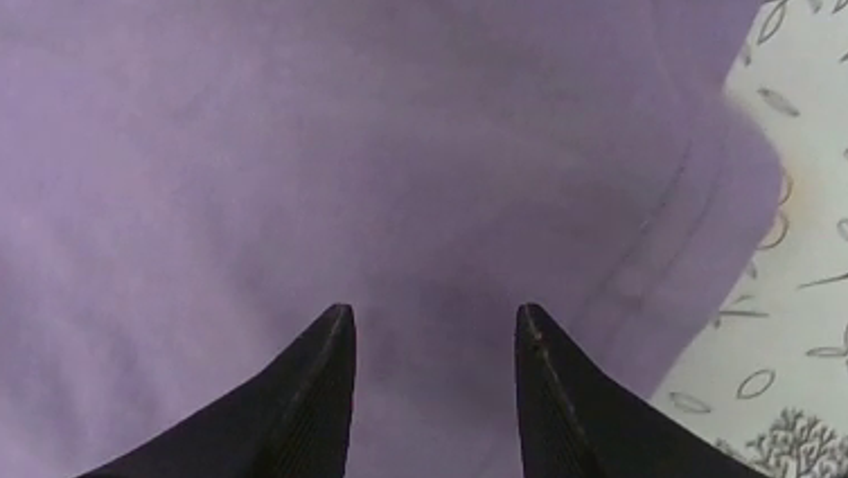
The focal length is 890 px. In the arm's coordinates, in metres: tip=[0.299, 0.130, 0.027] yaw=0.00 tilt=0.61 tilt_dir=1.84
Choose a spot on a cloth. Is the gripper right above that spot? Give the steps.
Cloth: at (177, 10)
Spot straight below the gripper: (449, 292)
Error right in the picture ≈ -0.049 m
Error up in the picture ≈ 0.051 m
Picture right, in the arm's axes = (cos(yaw), sin(yaw)) = (cos(0.00), sin(0.00)) = (1.000, 0.000)
Picture up, in the arm's axes = (-sin(yaw), cos(yaw)) = (0.000, 1.000)
Move = error right × picture right + error up × picture up = -0.049 × (1.000, 0.000) + 0.051 × (0.000, 1.000) = (-0.049, 0.051) m
New position = tip + move = (0.299, 0.130) + (-0.049, 0.051) = (0.250, 0.181) m
Distance to move = √((-0.049)² + 0.051²) = 0.071 m
Lined up (within 0.02 m)? 0.071 ≥ 0.02, so no
